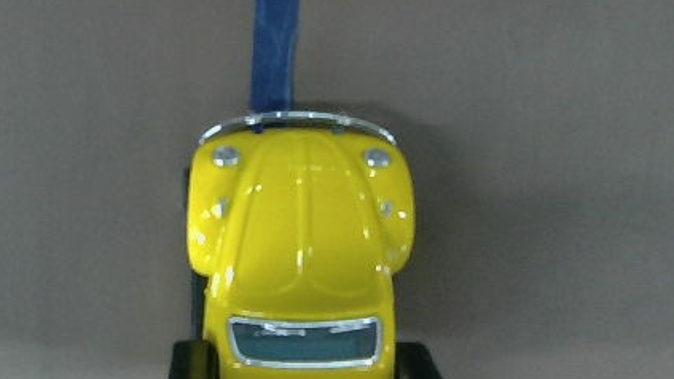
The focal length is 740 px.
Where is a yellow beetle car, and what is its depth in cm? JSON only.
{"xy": [298, 195], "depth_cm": 14.4}
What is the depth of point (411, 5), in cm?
16.7
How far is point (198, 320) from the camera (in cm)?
17.2
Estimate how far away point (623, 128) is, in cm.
17.3
